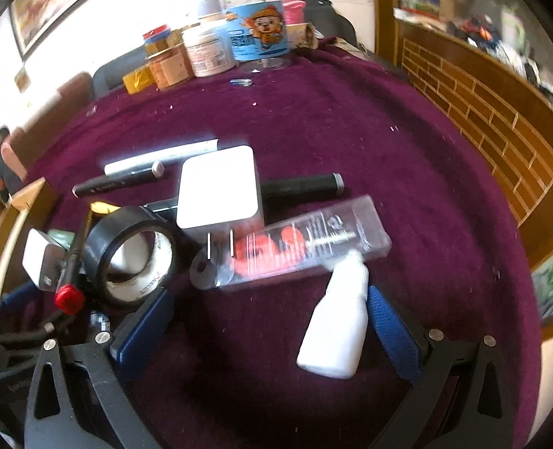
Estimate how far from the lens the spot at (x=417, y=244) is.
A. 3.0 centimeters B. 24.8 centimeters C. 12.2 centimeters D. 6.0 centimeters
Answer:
C. 12.2 centimeters
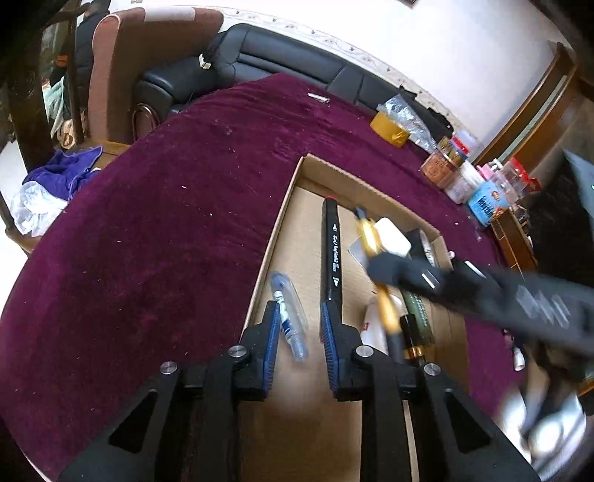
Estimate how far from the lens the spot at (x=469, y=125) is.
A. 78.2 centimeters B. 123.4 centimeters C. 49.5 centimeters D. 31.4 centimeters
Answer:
B. 123.4 centimeters
